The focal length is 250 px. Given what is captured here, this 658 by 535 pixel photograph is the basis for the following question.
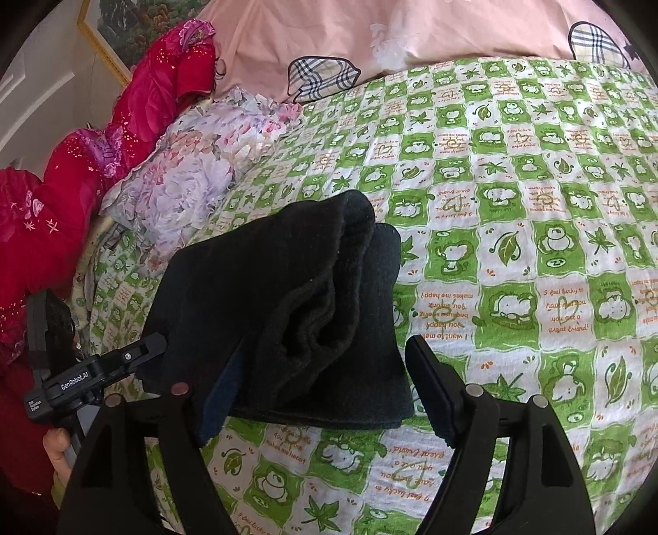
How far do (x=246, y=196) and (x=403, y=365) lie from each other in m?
0.34

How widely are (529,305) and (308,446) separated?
15.9 centimetres

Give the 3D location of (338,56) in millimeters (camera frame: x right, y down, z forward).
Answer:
(23, -391, 336)

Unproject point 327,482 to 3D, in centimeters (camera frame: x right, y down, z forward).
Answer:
(0.1, 12.3, 11.0)

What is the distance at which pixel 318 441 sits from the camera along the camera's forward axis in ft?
0.43

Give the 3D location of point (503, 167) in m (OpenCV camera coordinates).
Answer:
(0.162, -0.095, 0.174)

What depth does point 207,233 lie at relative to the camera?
385 millimetres

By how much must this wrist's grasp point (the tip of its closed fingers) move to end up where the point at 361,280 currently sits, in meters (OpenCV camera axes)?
(0.016, -0.032, -0.007)

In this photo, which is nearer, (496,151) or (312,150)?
(496,151)

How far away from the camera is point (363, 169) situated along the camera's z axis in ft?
0.85

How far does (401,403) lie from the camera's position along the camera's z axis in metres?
0.10

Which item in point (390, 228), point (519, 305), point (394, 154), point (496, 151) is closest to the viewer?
point (519, 305)

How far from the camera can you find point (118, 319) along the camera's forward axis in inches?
14.79

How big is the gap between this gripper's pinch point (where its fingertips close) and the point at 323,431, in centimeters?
6.3

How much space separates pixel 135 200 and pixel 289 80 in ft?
1.31

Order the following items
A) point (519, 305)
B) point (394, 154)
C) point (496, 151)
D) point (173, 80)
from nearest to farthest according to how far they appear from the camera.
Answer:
1. point (519, 305)
2. point (496, 151)
3. point (394, 154)
4. point (173, 80)

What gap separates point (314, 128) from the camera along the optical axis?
15.35 inches

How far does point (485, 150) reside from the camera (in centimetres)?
19.5

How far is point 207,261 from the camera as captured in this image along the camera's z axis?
0.571 ft

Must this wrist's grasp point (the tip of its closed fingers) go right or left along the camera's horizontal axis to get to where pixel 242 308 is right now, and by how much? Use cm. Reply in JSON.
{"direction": "left", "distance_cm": 4.8}

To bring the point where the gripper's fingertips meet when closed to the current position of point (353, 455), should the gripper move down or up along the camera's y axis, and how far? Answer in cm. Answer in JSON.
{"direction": "down", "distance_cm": 6.8}

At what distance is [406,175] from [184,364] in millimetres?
249

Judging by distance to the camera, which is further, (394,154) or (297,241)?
(394,154)

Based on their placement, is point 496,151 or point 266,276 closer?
point 266,276

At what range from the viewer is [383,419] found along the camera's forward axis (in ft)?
0.31

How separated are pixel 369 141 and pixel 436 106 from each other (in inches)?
4.02

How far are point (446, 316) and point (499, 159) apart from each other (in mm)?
168
